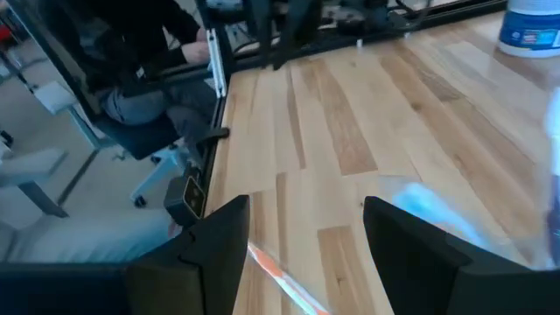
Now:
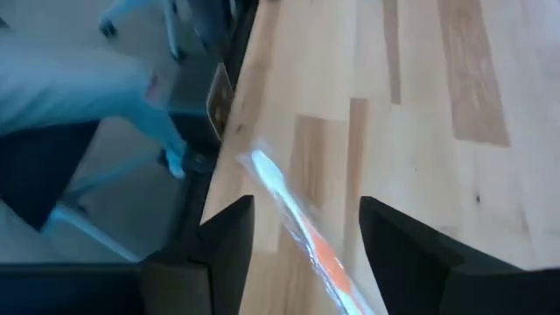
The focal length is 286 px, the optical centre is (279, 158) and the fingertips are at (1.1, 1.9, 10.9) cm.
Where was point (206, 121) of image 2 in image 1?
[185, 206]
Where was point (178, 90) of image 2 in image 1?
[169, 195]
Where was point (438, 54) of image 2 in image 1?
[326, 133]
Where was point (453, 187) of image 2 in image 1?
[344, 203]
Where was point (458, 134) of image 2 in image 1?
[343, 172]
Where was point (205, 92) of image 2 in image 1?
[182, 191]
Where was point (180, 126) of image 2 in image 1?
[173, 214]
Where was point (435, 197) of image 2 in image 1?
[333, 212]
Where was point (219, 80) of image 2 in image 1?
[189, 183]
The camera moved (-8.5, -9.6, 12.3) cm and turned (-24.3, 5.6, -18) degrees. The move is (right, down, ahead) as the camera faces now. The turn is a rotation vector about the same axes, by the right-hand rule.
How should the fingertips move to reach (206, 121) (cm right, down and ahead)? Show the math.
In image 1: (185, 206)
Lens distortion: small
Without the rotation = (185, 206) rotated by (24.3, -5.6, 18) degrees = (157, 44)
Disparity in y = 44 - 121 = -77 px
Pixels from centre = 44 - 158 = -114 px
Depth = (focal length * move down - pixels from centre * move ahead) / disparity = (286 * (-9.6) - (-114) * 12.3) / (-77) = (-2745.6 - (-1402.2)) / (-77) = -1343.4 / (-77) = 17.4 cm
Right of the camera = (x - centre x) * depth / focal length = (206 - 279) * 17.4 / 286 = -4.4 cm
Down from the camera = (y - centre y) * depth / focal length = (121 - 158) * 17.4 / 286 = -2.3 cm
From the fingertips = (right, down, depth) - fingertips = (-4.4, -2.3, 17.4) - (1.1, 1.9, 10.9) = (-5.5, -4.2, 6.5) cm
Between the fingers? no
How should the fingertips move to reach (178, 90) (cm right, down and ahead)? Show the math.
In image 1: (169, 195)
Lens distortion: small
Without the rotation = (169, 195) rotated by (24.3, -5.6, 18) degrees = (141, 26)
Disparity in y = 26 - 90 = -64 px
Pixels from centre = 26 - 158 = -132 px
Depth = (focal length * move down - pixels from centre * move ahead) / disparity = (286 * (-9.6) - (-132) * 12.3) / (-64) = (-2745.6 - (-1623.6)) / (-64) = -1122 / (-64) = 17.5 cm
Right of the camera = (x - centre x) * depth / focal length = (178 - 279) * 17.5 / 286 = -6.2 cm
Down from the camera = (y - centre y) * depth / focal length = (90 - 158) * 17.5 / 286 = -4.2 cm
From the fingertips = (right, down, depth) - fingertips = (-6.2, -4.2, 17.5) - (1.1, 1.9, 10.9) = (-7.3, -6.1, 6.6) cm
Between the fingers? no
